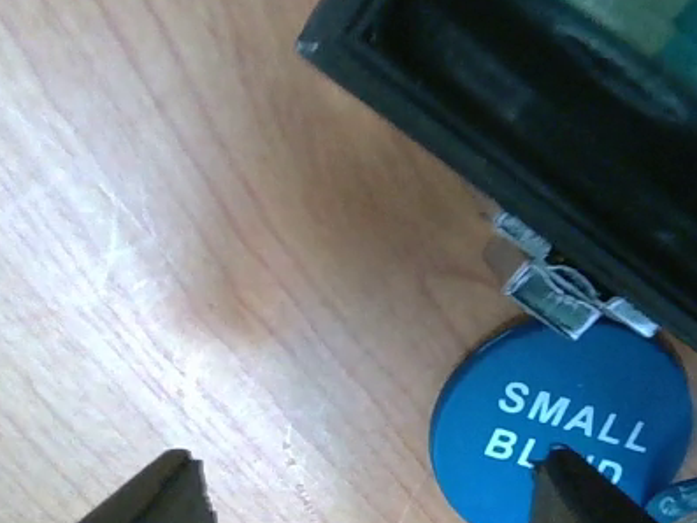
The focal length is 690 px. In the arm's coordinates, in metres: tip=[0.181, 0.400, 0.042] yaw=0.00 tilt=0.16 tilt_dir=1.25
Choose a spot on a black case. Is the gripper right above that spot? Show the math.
Black case: at (408, 28)
Spot straight below the gripper: (361, 378)
Gap right in the image ≈ 0.004 m
Gap up in the image ≈ 0.060 m
Image right, in the arm's axes = (cos(yaw), sin(yaw)) = (cos(0.00), sin(0.00)) = (1.000, 0.000)
Image up, in the arm's axes = (-sin(yaw), cos(yaw)) = (0.000, 1.000)
Move = gap right * image right + gap up * image up = 0.004 * (1.000, 0.000) + 0.060 * (0.000, 1.000) = (0.004, 0.060) m
Goal = tip + move = (0.181, 0.400) + (0.004, 0.060) = (0.185, 0.460) m
Distance to move = sqrt(0.004^2 + 0.060^2) = 0.060 m
Lined up (within 0.02 m)? 0.060 >= 0.02, so no
